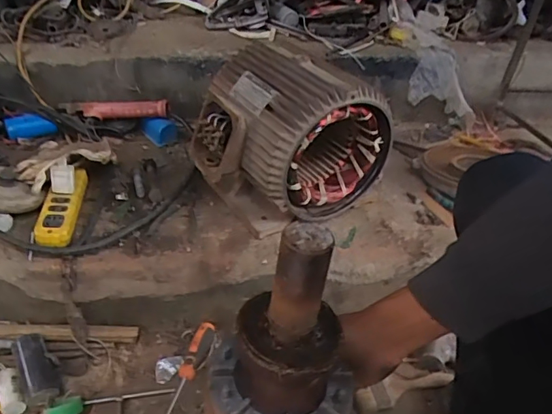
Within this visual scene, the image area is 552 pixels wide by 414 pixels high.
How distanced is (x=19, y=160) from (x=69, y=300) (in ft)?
1.02

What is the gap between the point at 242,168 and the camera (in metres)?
0.90

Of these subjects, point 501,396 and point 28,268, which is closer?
point 501,396

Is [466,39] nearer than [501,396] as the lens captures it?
No

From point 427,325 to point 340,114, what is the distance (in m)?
0.40

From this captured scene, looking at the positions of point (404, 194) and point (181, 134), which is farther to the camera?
point (181, 134)

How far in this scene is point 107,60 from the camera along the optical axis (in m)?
1.17

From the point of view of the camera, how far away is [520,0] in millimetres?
1405

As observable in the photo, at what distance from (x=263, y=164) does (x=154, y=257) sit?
0.25 m

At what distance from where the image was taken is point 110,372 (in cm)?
79.7

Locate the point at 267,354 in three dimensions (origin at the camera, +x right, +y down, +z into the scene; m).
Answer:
(-0.007, 0.114, 0.375)

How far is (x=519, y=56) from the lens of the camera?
1265mm

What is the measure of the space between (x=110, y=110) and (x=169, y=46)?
0.22 meters

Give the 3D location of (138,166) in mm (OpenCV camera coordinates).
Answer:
(-305, -91, 1050)

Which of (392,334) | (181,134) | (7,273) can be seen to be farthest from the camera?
(181,134)

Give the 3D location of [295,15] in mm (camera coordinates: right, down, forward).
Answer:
(49, -509, 1307)

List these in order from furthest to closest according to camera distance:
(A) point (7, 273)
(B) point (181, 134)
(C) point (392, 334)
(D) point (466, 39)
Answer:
(D) point (466, 39)
(B) point (181, 134)
(A) point (7, 273)
(C) point (392, 334)

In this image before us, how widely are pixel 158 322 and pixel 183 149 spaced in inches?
17.25

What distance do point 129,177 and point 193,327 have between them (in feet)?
1.12

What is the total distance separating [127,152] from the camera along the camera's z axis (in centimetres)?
109.4

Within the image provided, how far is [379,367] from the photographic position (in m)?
0.52

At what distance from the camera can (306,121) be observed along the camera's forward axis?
75.8cm

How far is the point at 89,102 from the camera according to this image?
116.3 cm
